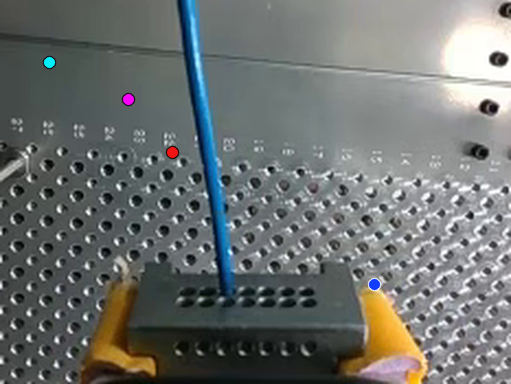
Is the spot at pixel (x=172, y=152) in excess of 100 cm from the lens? No.
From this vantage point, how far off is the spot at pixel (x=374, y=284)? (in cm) 47.3 cm.
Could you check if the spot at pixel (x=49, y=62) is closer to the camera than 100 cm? Yes.
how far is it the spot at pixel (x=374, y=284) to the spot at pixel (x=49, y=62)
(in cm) 26.7 cm.
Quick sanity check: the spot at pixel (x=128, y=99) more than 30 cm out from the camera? Yes.
